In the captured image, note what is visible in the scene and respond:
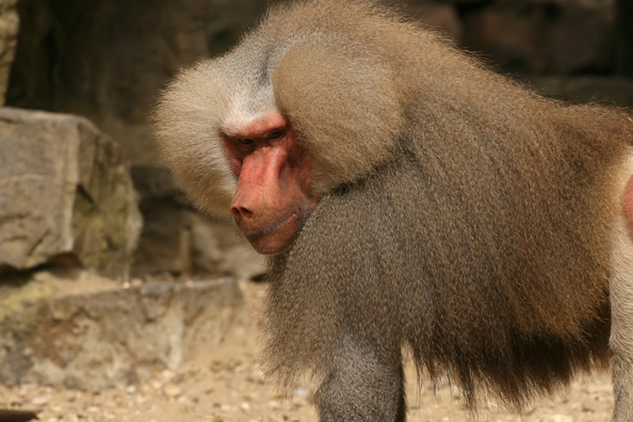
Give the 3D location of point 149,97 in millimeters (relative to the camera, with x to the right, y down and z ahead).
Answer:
(-829, -564, 12075)

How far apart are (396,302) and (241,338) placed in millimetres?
5056

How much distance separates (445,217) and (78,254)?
4.32 meters

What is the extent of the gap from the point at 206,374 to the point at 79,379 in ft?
2.13

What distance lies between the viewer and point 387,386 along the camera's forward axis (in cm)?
603

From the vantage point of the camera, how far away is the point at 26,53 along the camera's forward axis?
456 inches

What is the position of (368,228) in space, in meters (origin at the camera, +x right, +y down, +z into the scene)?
(0.13, 0.04, 5.95)

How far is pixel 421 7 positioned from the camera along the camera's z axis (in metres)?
25.5

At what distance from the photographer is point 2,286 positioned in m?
9.94

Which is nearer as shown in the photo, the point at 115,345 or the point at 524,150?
the point at 524,150

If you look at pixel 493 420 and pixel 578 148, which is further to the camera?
pixel 493 420

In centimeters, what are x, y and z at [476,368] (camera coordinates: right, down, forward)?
(42, 41, 628)

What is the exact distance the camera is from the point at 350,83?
592cm

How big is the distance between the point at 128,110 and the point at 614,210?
6.51 metres

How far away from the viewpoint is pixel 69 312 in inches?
386

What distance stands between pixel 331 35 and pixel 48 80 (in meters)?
5.93

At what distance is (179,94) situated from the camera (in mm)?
6302

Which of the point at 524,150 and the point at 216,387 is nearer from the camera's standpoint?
the point at 524,150

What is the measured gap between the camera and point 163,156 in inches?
258

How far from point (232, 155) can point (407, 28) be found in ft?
1.95

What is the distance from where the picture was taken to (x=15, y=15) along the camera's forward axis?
10.1 meters
